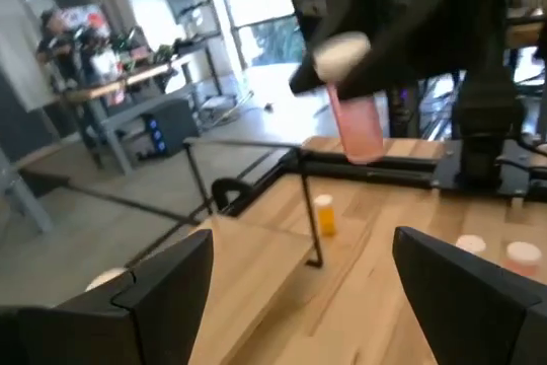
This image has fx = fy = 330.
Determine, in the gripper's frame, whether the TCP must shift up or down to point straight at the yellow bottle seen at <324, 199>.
down
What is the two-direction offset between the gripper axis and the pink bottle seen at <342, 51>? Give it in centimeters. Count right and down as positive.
[2, -6]
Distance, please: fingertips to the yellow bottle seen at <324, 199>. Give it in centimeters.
38
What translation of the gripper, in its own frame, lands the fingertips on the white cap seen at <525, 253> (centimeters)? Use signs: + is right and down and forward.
[24, 12, 18]
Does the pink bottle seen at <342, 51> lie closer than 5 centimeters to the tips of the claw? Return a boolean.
False
